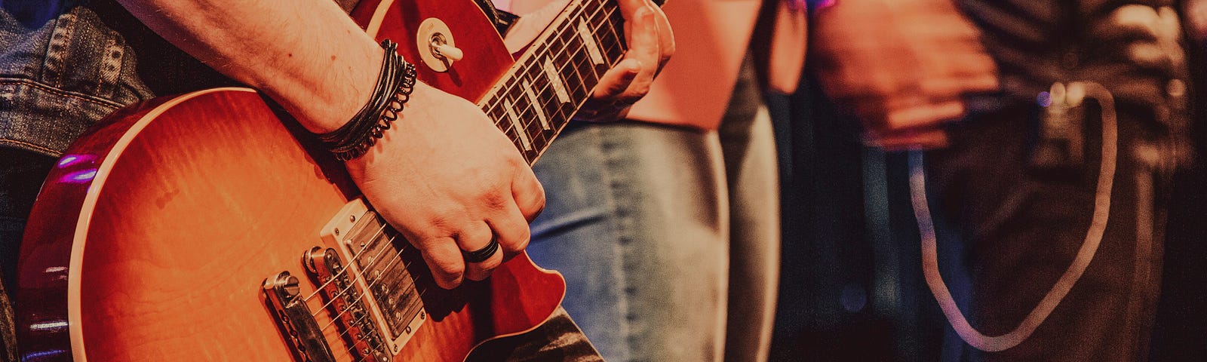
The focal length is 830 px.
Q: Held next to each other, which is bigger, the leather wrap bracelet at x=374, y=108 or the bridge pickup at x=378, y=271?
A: bridge pickup
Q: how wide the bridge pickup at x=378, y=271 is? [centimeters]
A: 4.3
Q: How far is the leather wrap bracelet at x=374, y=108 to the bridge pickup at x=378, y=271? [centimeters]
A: 9.6
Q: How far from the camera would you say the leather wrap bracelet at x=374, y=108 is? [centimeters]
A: 46.8
